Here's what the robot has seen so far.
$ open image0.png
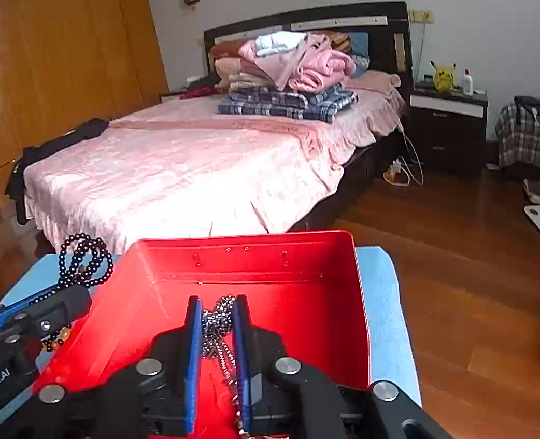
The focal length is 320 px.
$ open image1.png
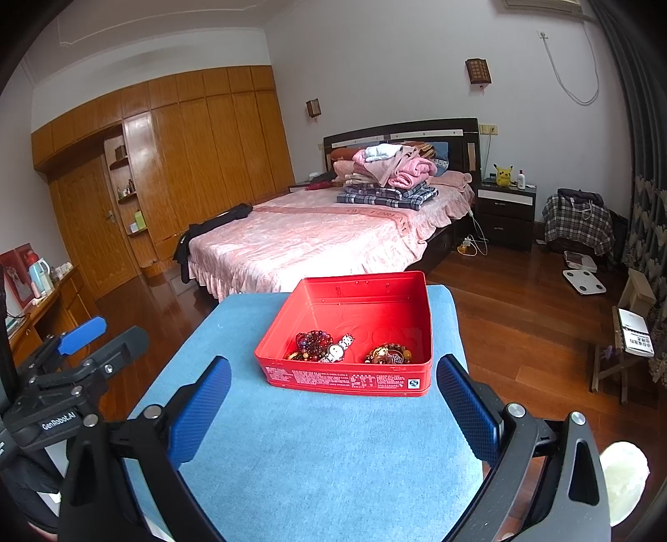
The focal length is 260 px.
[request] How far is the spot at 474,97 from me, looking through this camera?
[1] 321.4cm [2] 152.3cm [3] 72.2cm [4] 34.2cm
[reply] 2
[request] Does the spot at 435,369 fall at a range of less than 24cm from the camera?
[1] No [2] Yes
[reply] 1
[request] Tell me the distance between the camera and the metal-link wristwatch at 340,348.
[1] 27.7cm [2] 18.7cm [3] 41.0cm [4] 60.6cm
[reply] 3
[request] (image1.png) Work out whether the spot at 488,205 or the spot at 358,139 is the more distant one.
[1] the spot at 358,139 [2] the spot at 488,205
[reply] 1
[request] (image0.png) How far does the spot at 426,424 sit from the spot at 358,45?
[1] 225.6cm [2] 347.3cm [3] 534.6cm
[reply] 1
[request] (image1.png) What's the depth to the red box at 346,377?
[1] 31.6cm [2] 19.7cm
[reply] 1
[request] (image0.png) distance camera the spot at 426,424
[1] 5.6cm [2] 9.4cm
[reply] 1
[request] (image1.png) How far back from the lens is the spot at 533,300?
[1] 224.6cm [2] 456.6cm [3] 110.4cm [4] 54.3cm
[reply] 3
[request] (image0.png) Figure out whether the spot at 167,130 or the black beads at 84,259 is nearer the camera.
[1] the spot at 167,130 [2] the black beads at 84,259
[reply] 2
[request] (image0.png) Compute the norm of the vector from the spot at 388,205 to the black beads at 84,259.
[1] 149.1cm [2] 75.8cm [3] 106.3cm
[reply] 1
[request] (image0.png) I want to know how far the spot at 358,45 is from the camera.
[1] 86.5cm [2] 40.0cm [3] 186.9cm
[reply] 3
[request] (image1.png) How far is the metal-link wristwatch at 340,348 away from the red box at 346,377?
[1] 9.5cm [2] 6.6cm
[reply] 1
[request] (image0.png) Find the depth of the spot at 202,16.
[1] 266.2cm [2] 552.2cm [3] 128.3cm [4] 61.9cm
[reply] 1
